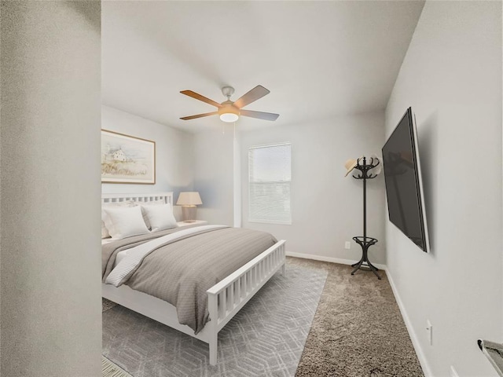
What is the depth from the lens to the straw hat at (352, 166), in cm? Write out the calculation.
Edge pixels: (359, 158), (344, 174)
Real span across the line of sight ≈ 31.9 cm
Apparent span = √((359 − 344)² + (174 − 158)²) = 22 px
Focal length ≈ 210 px
Depth = focal length × real span ÷ apparent span = 210 × 31.9 ÷ 22 = 304.5 cm
